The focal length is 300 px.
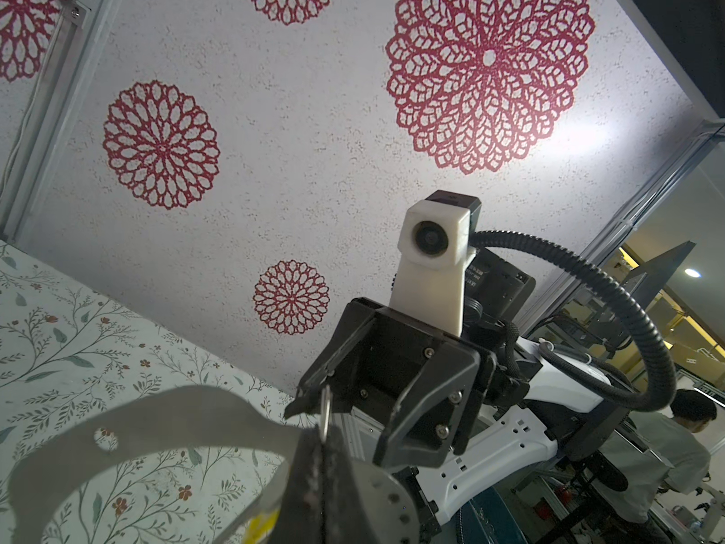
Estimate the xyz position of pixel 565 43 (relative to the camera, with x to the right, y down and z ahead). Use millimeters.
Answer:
(367, -391, 615)

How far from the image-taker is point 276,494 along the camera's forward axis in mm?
426

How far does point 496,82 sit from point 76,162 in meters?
0.802

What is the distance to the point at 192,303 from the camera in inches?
24.73

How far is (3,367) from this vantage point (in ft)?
1.063

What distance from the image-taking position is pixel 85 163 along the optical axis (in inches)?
19.80

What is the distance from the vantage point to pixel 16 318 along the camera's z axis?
0.377 m

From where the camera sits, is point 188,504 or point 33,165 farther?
point 33,165

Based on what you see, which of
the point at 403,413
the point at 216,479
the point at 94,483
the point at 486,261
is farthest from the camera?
the point at 216,479

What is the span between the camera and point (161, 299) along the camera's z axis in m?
0.611

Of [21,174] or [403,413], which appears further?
[21,174]

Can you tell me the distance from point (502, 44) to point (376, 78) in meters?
0.236

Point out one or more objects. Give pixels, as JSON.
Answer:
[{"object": "keyring", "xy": [147, 420]}]

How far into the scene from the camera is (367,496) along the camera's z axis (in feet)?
0.484

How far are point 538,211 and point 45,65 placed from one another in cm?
95.5

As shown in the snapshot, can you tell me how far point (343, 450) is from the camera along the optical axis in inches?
3.18

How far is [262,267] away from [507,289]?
0.505m

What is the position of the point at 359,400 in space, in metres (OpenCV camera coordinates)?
(-0.004, 0.085, 0.217)
